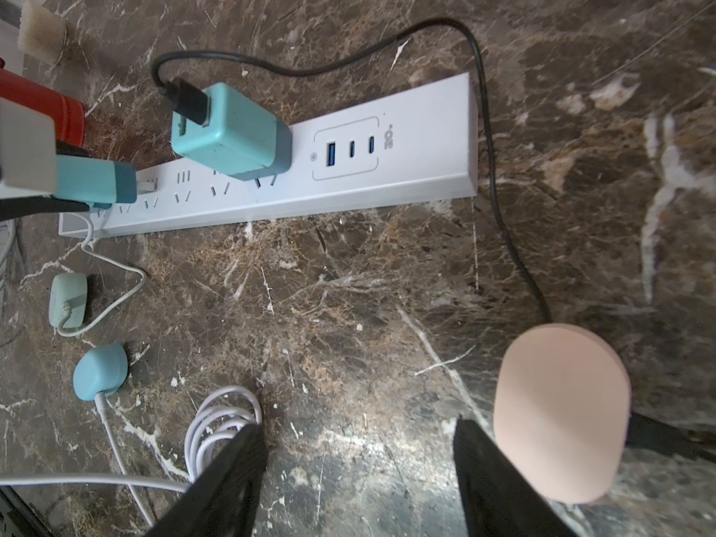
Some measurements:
The real-world length of the pale green adapter at (67, 300) comes to approximately 6 cm.
A straight line from the teal adapter at (92, 184) to the pink case at (562, 415) would be 28 cm long.
Of the blue oval headset case at (99, 370) and the pale green adapter at (67, 300), the shallower in depth is the blue oval headset case.
